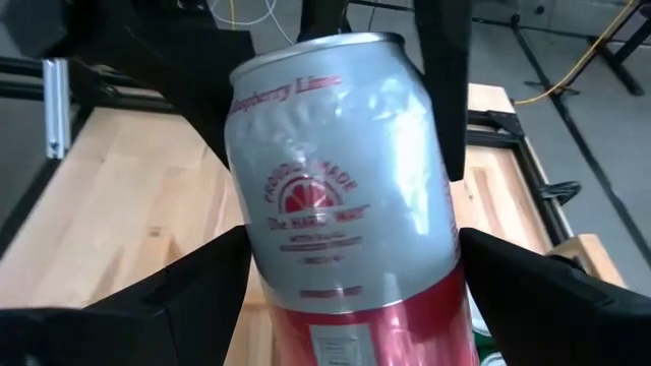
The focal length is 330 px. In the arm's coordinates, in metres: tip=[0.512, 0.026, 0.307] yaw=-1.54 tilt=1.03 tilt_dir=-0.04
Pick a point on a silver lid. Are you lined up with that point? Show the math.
Silver lid: at (351, 39)
Going straight down, the gripper lands at: (363, 238)
Error right in the image ≈ -0.013 m
Error up in the image ≈ 0.021 m
Image right, in the arm's axes = (cos(yaw), sin(yaw)) = (cos(-1.54), sin(-1.54)) = (0.031, -1.000)
Image up, in the arm's axes = (-sin(yaw), cos(yaw)) = (1.000, 0.031)
Move = error right · image right + error up · image up = -0.013 · (0.031, -1.000) + 0.021 · (1.000, 0.031) = (0.021, 0.014) m
Goal = tip + move = (0.512, 0.026) + (0.021, 0.014) = (0.533, 0.040) m
Distance to move = √(0.021² + 0.014²) = 0.025 m
Lined up (within 0.02 m)? 0.025 ≥ 0.02, so no
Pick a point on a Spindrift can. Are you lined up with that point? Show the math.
Spindrift can: at (338, 169)
Going straight down, the gripper lands at: (363, 238)
Error right in the image ≈ -0.014 m
Error up in the image ≈ -0.003 m
Image right, in the arm's axes = (cos(yaw), sin(yaw)) = (cos(-1.54), sin(-1.54)) = (0.031, -1.000)
Image up, in the arm's axes = (-sin(yaw), cos(yaw)) = (1.000, 0.031)
Move = error right · image right + error up · image up = -0.014 · (0.031, -1.000) + (-0.003) · (1.000, 0.031) = (-0.003, 0.014) m
Goal = tip + move = (0.512, 0.026) + (-0.003, 0.014) = (0.509, 0.040) m
Distance to move = √((-0.003)² + 0.014²) = 0.014 m
Lined up (within 0.02 m)? 0.014 < 0.02, so yes
